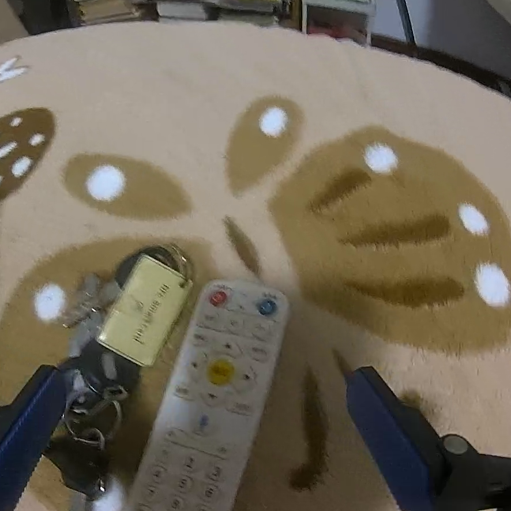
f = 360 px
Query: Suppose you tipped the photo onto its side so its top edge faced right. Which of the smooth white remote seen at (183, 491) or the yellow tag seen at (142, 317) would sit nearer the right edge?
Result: The yellow tag.
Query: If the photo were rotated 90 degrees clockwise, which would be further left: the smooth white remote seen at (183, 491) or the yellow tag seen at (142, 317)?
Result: The smooth white remote.
